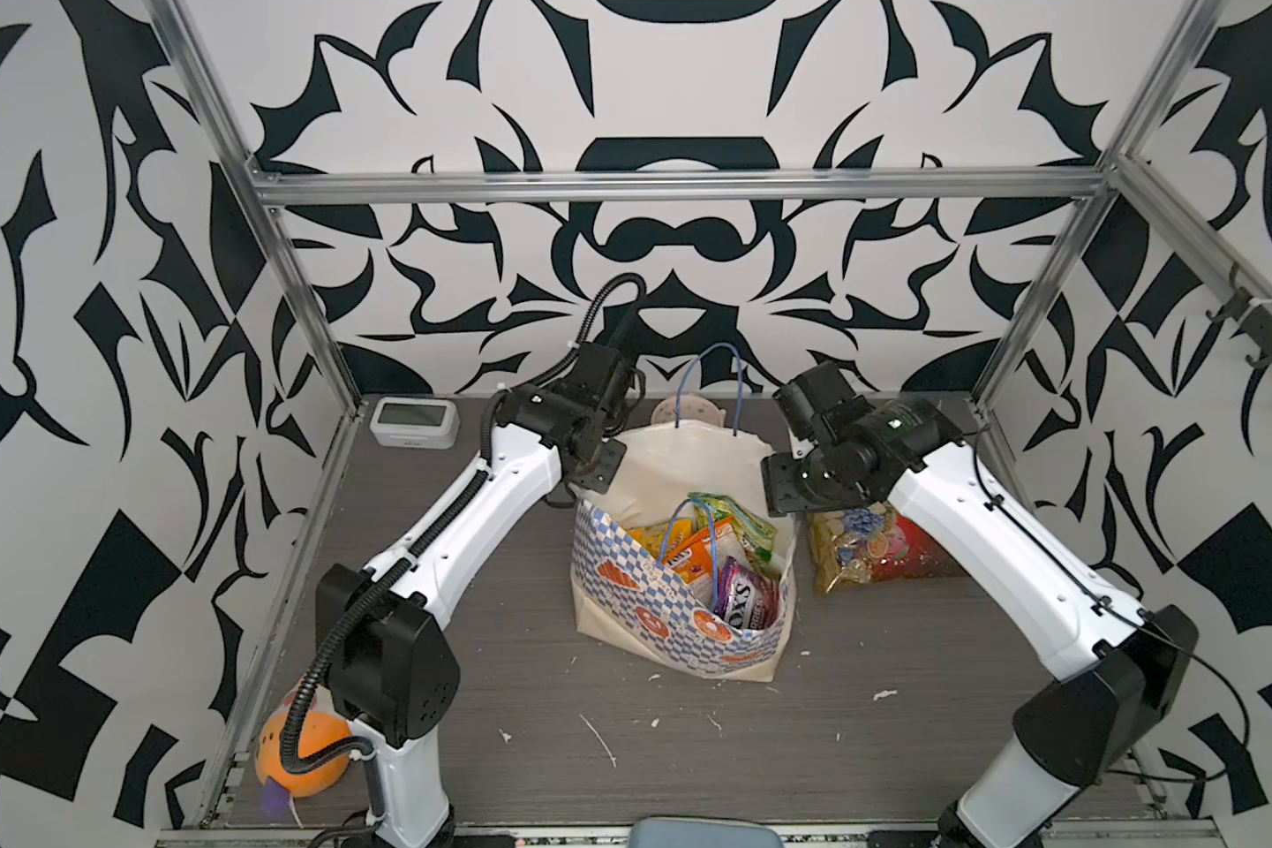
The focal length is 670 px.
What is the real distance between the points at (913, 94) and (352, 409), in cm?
104.9
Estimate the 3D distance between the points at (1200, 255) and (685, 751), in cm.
84.7
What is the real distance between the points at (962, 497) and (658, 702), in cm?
52.3
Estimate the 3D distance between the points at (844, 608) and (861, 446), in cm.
49.4
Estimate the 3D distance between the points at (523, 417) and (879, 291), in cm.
76.6
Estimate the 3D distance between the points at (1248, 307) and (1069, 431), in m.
0.366
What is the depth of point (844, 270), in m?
1.092
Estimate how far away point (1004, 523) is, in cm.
49.3
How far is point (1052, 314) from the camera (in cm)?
110.1
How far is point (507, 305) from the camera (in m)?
1.135
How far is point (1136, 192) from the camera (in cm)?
86.6
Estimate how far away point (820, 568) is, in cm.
98.5
